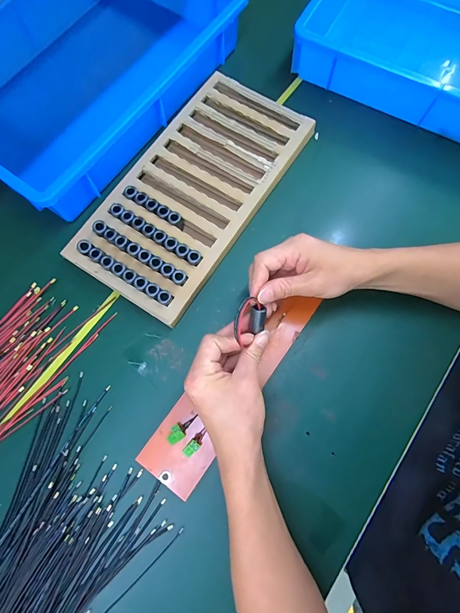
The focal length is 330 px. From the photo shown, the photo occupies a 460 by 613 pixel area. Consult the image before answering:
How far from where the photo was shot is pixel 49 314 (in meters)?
0.414

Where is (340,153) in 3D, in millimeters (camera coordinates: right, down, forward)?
(162, -224, 478)

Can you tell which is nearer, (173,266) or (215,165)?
(173,266)

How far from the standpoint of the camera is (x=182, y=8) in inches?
20.53

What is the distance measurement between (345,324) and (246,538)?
0.253 meters

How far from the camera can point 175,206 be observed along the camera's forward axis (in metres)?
0.427

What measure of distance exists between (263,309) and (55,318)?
10.43 inches

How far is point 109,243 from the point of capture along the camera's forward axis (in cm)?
41.9

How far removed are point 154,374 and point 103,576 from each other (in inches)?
8.28

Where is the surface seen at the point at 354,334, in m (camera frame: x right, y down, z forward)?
(0.156, 0.035, 0.407)

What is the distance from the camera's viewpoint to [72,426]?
377 millimetres

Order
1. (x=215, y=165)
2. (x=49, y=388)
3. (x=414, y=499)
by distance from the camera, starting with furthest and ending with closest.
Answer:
1. (x=215, y=165)
2. (x=49, y=388)
3. (x=414, y=499)

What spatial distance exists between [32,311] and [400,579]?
1.590 feet

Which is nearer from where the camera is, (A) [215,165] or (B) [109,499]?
(B) [109,499]

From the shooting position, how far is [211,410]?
1.007 feet

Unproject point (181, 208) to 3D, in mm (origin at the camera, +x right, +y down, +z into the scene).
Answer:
(-64, -128, 425)

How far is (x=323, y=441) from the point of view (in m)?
0.380

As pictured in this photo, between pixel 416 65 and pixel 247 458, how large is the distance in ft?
2.048

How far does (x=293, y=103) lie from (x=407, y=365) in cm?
42.0

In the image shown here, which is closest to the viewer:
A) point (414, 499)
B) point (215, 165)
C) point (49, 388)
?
point (414, 499)

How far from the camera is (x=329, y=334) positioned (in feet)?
1.332

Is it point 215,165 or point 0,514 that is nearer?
point 0,514

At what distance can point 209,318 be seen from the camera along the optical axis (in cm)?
41.1
